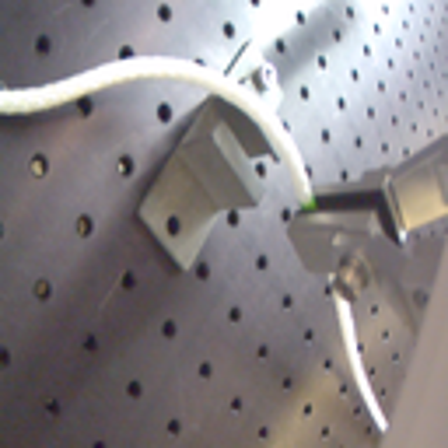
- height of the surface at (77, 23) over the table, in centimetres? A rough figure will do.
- 0 centimetres.
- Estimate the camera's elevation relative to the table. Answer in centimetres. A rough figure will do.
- 14 centimetres.
